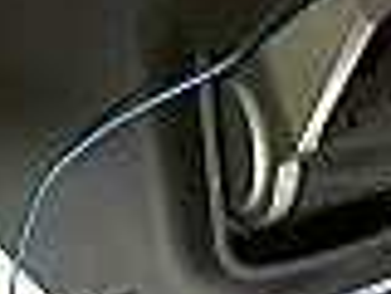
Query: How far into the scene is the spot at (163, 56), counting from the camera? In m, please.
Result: approximately 0.343 m
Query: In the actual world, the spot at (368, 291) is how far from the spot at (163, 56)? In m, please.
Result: approximately 0.300 m
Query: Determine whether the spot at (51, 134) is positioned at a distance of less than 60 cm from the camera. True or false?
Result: true
